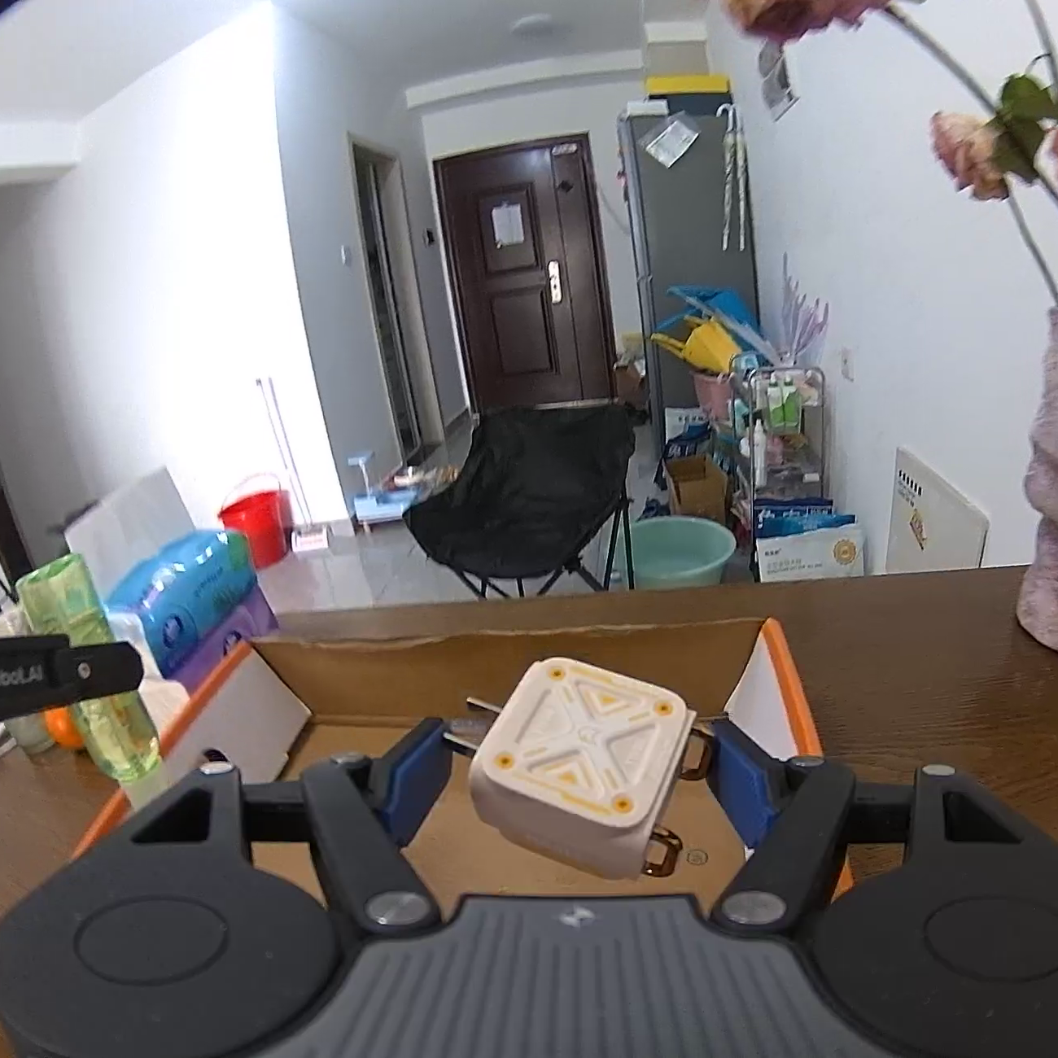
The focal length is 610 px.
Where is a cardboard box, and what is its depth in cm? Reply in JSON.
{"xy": [697, 483], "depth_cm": 206.7}
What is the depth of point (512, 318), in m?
4.234
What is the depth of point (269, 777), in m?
0.327
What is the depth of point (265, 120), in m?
1.757
